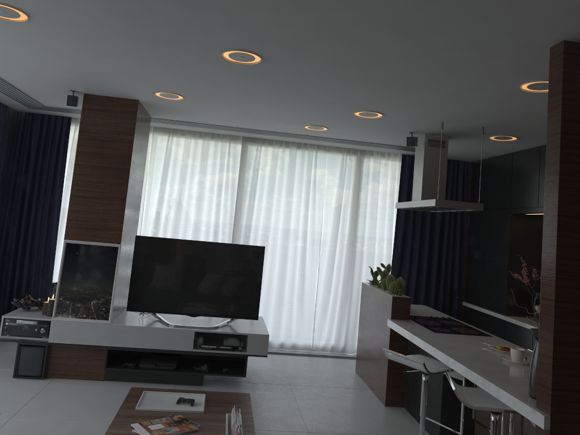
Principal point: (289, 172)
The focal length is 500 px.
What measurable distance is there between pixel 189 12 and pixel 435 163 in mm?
3224

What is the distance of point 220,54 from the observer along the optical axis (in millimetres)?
3169

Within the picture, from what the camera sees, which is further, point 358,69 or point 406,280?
point 406,280

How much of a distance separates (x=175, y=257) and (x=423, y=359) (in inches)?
94.7

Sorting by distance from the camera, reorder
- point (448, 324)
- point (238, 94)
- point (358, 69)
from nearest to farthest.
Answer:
point (358, 69) → point (238, 94) → point (448, 324)

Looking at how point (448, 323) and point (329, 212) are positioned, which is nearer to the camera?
point (448, 323)

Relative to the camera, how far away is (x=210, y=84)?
12.9 feet

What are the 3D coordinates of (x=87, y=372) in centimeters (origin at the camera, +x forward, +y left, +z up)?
(442, 179, -177)

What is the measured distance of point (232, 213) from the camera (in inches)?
244

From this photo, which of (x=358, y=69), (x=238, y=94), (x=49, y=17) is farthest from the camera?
(x=238, y=94)

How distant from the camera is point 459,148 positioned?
18.6 ft

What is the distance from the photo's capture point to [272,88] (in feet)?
12.7

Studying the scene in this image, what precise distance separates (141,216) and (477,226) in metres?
4.12

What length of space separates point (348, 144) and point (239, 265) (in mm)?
2145

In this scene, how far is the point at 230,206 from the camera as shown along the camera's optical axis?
20.4 feet

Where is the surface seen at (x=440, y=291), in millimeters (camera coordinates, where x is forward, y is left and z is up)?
(6324, -1908, -1499)

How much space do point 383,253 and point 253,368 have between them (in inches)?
86.6

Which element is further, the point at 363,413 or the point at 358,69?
the point at 363,413

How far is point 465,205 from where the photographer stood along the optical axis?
173 inches

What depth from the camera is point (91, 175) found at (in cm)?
457

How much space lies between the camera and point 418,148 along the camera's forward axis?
517cm

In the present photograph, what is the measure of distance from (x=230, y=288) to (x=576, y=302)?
3131 millimetres

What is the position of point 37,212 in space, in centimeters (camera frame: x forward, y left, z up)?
(585, 296, -47)
